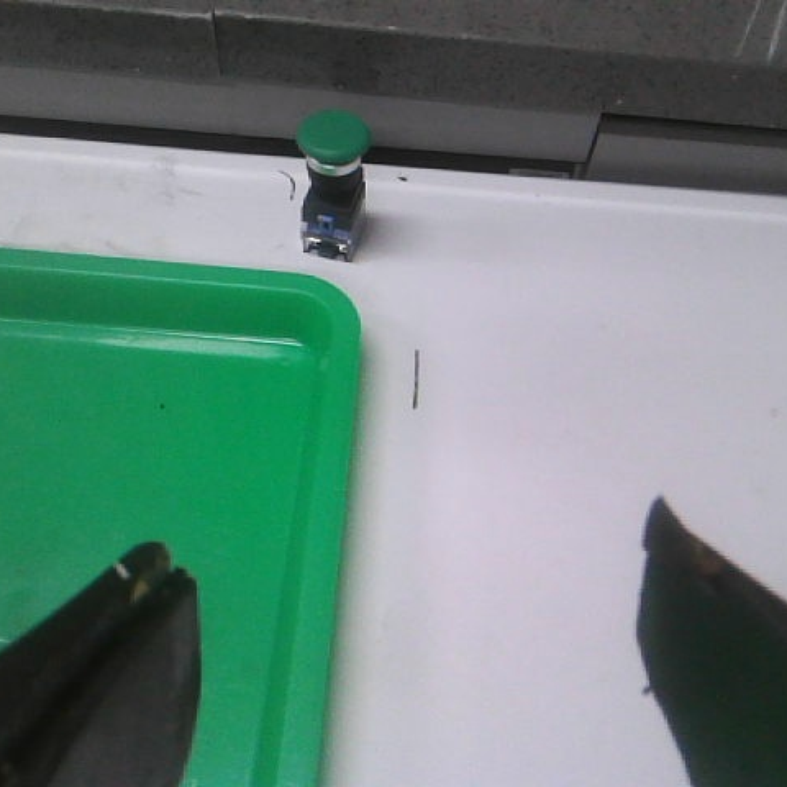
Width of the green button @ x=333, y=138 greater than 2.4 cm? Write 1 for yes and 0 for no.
1
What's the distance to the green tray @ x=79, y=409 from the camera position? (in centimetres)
approx. 39.1 cm
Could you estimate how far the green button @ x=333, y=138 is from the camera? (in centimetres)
approx. 41.3 cm
